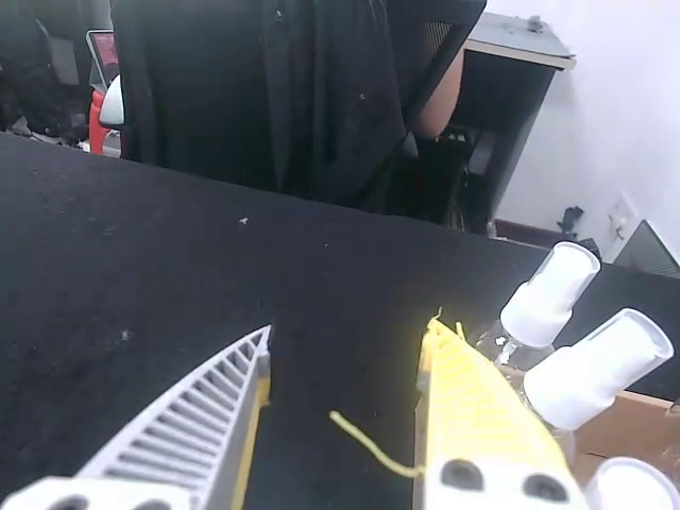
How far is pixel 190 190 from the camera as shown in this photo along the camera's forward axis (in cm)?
46.1

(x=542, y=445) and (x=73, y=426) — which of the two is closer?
(x=542, y=445)

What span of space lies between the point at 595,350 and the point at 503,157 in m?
1.597

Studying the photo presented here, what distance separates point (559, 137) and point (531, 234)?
1.134 feet

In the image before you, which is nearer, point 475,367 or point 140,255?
point 475,367

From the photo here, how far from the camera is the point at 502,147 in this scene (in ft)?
5.316

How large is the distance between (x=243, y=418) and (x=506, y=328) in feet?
0.482

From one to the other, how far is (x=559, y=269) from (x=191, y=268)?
0.268 meters

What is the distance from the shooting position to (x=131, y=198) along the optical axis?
43.7cm

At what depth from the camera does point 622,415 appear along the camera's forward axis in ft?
0.850

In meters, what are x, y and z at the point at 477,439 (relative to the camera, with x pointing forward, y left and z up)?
(0.086, -0.027, -0.034)

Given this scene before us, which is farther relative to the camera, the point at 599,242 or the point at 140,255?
the point at 599,242

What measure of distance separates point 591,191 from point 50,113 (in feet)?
6.497

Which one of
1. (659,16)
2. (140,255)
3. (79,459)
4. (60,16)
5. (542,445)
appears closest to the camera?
(542,445)

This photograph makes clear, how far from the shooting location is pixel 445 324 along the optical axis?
36.2 cm

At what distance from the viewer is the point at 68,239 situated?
378 mm

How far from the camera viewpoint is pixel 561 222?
170.7 centimetres

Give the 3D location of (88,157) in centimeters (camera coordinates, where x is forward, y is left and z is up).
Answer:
(48.4, 23.9, 9.2)

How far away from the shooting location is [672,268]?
3.950 feet

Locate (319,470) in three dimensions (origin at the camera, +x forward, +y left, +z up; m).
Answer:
(0.258, 0.005, -0.117)

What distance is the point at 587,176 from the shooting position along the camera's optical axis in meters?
1.594

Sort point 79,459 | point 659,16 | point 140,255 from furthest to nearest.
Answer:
point 659,16
point 140,255
point 79,459

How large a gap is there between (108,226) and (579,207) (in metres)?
1.613
